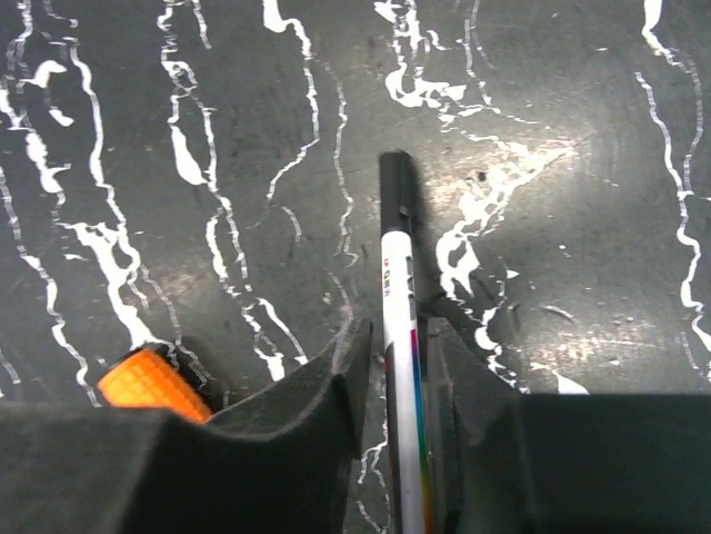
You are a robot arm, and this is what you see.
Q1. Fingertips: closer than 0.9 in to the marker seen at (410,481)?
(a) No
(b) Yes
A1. (a)

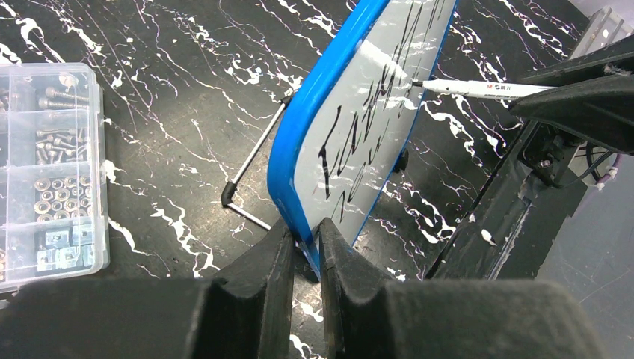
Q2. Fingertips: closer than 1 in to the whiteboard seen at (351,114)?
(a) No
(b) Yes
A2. (a)

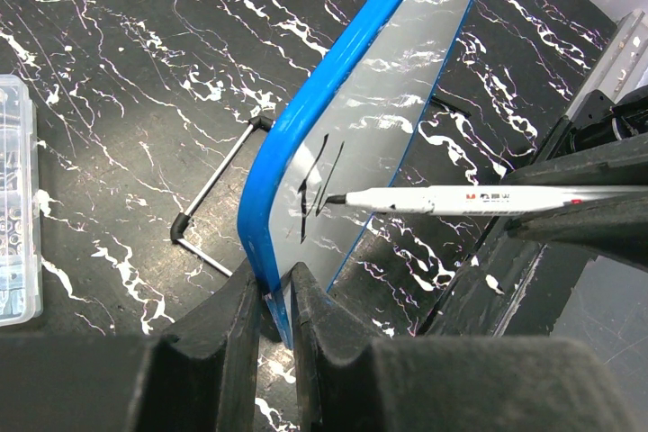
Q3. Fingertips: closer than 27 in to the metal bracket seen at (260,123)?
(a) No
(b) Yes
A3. (b)

